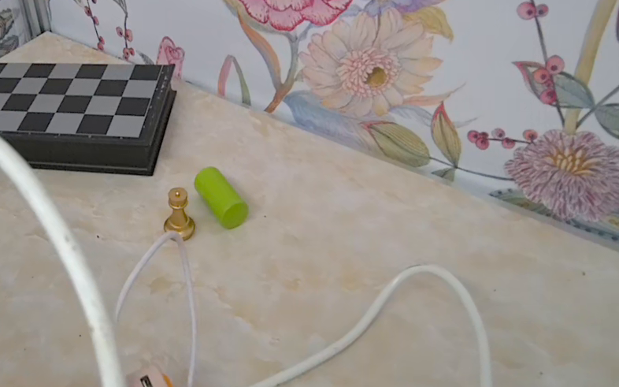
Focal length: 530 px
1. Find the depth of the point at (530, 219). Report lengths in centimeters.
56.1 cm
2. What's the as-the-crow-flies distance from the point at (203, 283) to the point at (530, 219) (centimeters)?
29.5 cm
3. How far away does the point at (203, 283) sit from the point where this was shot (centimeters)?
45.6 cm
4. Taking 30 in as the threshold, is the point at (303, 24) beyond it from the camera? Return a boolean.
false
